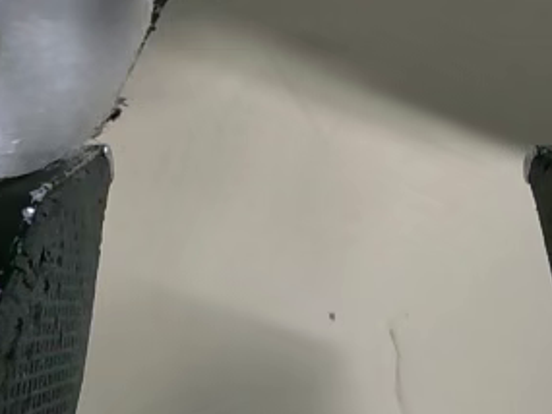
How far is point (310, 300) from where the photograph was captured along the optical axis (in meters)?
0.145

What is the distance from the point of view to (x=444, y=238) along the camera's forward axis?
16.2cm

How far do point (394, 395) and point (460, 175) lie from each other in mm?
54

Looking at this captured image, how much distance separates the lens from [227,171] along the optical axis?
0.492 ft

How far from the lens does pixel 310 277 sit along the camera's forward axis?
0.483ft

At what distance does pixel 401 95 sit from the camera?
0.175 metres

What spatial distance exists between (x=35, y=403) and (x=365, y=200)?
0.321 feet

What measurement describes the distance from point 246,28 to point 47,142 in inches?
3.63

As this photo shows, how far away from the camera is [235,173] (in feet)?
0.494

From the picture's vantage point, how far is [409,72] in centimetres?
17.9

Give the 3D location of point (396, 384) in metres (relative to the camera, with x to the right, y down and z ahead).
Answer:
(0.022, 0.032, 0.145)

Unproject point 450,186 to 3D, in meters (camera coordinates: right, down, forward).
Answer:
(0.038, -0.005, 0.169)

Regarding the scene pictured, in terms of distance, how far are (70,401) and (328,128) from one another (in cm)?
9.4

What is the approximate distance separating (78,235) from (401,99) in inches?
4.10

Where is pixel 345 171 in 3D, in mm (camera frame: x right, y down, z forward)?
(15, -8, 161)

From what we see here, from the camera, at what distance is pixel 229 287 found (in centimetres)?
14.0

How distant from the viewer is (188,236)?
0.141 meters
